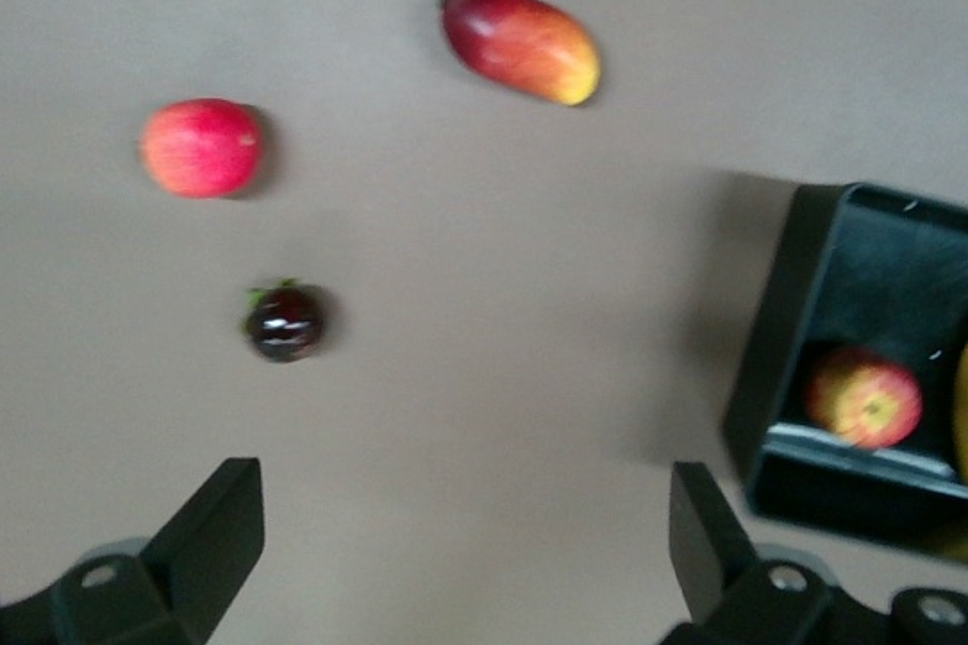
TCP advance needed to reach the plum (cm):
35
the plum side relative to gripper (left/right):
left
